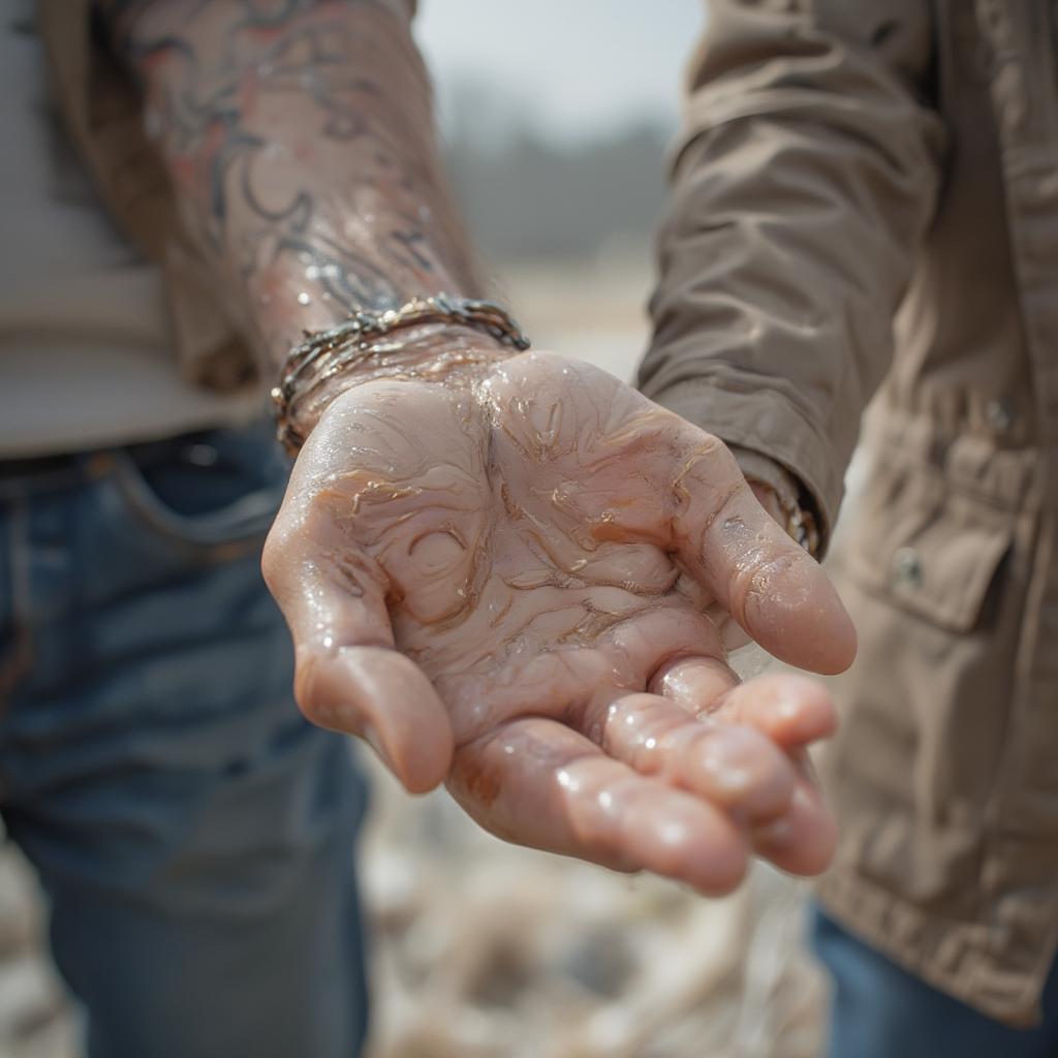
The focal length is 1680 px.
wondering how long the chain bracelet at 365,344 is
Give it in inches. Just the number. 2.7
Can you measure the jacket cuff at 763,435 to the chain bracelet at 365,344, in inches? Just the number. 4.6
